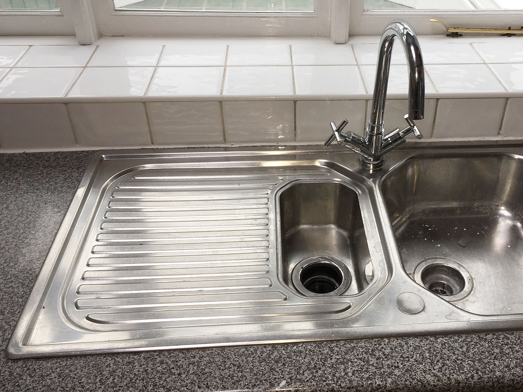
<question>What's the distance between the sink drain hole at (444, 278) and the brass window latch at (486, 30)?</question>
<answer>Straight line: 0.60 metres.</answer>
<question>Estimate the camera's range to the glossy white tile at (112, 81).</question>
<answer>1.56 metres or so.</answer>
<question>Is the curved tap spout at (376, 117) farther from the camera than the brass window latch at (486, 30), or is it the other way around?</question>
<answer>The more distant is the brass window latch.</answer>
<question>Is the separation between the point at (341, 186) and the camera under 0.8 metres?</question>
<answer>no</answer>
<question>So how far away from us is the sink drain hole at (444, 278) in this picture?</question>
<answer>The depth is 1.56 metres.</answer>
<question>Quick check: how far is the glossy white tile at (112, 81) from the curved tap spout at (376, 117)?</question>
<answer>0.53 metres</answer>
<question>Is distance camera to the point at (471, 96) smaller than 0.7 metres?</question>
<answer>no</answer>
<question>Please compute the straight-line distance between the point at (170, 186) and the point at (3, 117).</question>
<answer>Just about 0.34 metres.</answer>
